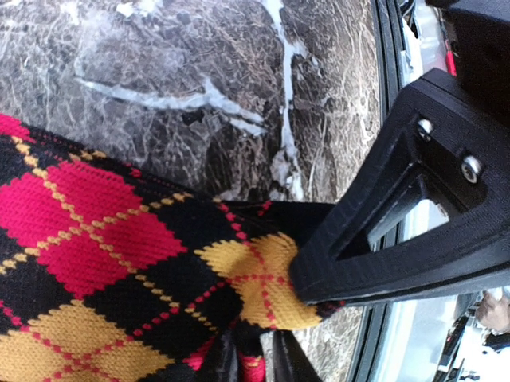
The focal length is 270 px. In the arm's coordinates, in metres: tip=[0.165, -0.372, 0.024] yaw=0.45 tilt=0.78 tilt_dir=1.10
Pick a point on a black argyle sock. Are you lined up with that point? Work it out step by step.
Black argyle sock: at (96, 239)
Spot straight below the gripper: (234, 323)
Error right in the image ≈ -0.050 m
Error up in the image ≈ 0.040 m
Image right, in the arm's axes = (cos(yaw), sin(yaw)) = (cos(0.45), sin(0.45)) = (0.900, 0.435)
Image up, in the arm's axes = (-sin(yaw), cos(yaw)) = (-0.435, 0.900)
Move = error right · image right + error up · image up = -0.050 · (0.900, 0.435) + 0.040 · (-0.435, 0.900) = (-0.062, 0.014) m
Goal = tip + move = (0.165, -0.372) + (-0.062, 0.014) = (0.103, -0.358) m
Length of the move = √((-0.062)² + 0.014²) = 0.064 m
Lined up (within 0.02 m)? 0.064 ≥ 0.02, so no
